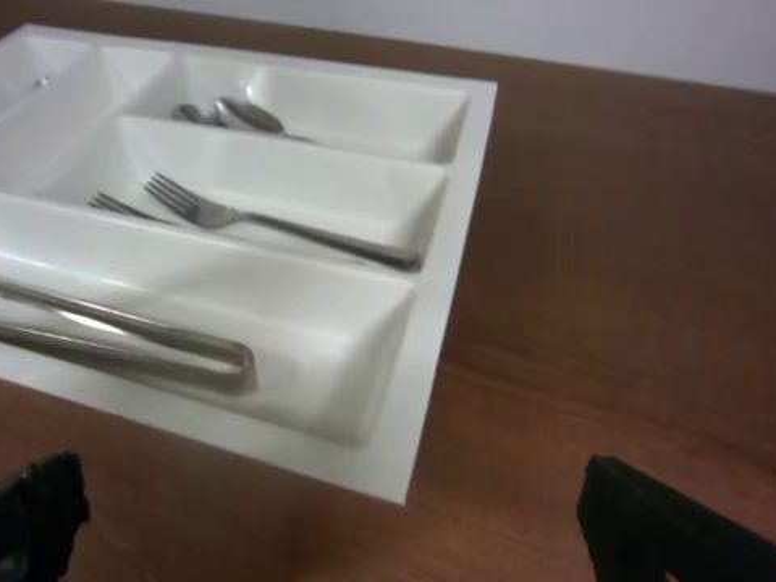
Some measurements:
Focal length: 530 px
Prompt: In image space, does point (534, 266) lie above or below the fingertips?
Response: Point (534, 266) appears above the fingertips in the frame.

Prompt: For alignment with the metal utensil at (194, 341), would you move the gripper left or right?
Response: For the metal utensil at (194, 341), it's left.

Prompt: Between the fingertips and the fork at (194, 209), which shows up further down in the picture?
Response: The fingertips are further down in the picture.

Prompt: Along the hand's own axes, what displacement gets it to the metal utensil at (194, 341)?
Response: Go 7.2 centimeters to the left, 7.3 centimeters down and 17.5 centimeters forward.

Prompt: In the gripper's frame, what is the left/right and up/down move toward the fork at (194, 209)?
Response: The in-plane displacement from the gripper axis to the fork at (194, 209) amounts to 9.2 centimeters to the left and 2.9 centimeters down.

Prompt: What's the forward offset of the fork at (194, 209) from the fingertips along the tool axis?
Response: 28.0 centimeters.

